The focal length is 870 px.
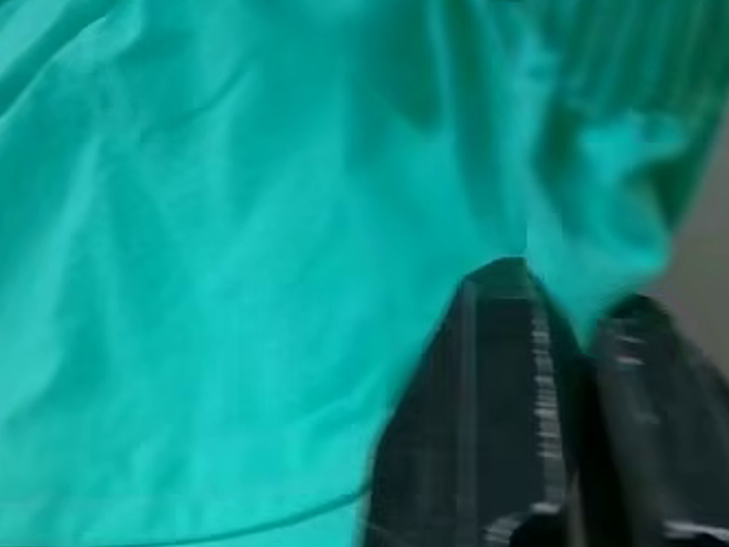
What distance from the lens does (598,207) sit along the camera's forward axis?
3.00 inches

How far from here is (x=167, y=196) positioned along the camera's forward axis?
0.600 ft

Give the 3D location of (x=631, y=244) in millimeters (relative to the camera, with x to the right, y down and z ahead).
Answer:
(24, -3, 75)

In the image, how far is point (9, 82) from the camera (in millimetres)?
242

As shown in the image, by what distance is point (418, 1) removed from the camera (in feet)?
0.413

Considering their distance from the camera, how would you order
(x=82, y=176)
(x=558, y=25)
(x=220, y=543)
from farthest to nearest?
(x=82, y=176) > (x=220, y=543) > (x=558, y=25)

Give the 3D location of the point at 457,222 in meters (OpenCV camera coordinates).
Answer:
(0.014, -0.007, 0.124)

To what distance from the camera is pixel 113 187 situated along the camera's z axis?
0.192 meters

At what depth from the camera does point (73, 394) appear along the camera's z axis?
0.172 m

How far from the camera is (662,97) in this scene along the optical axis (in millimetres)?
72

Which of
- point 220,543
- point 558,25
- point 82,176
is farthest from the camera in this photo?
point 82,176

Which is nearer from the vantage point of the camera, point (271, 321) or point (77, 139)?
point (271, 321)

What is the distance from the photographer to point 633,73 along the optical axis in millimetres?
71

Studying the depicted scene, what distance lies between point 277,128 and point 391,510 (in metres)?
0.118

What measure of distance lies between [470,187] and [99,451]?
0.086 meters

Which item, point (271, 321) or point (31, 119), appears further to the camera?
point (31, 119)

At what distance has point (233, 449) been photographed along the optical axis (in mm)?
147

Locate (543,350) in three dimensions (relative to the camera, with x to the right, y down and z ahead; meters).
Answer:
(0.015, 0.006, 0.071)

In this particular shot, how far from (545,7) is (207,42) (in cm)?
13.7

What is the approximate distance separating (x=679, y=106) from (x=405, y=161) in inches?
2.72

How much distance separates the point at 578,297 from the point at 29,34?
215 millimetres

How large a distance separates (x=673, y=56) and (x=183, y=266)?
11.9 centimetres
